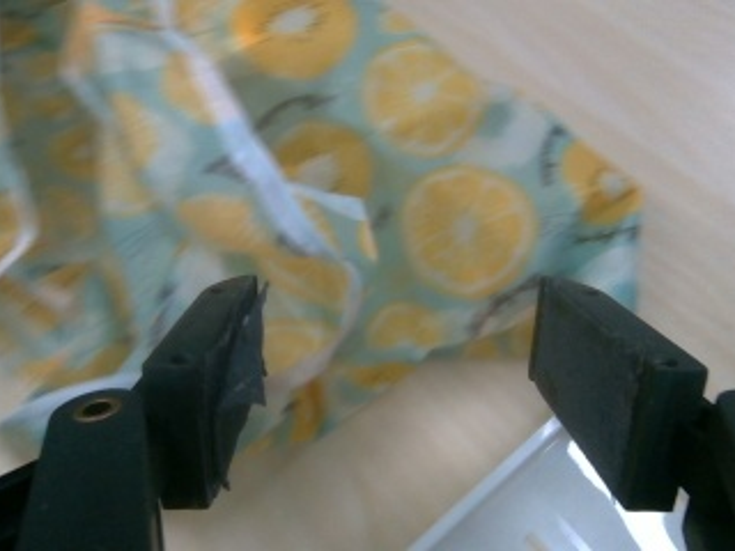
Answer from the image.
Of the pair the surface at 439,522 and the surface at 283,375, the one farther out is the surface at 439,522.
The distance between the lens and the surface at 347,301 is 0.178 meters.
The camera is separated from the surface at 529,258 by 0.211 meters.
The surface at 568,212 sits 0.212 meters from the camera.
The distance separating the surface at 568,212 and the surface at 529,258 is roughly 0.025 meters.
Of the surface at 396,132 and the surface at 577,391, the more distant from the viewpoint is the surface at 396,132.
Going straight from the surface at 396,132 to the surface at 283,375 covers 0.110 meters.
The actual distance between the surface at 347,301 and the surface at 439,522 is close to 0.104 meters.
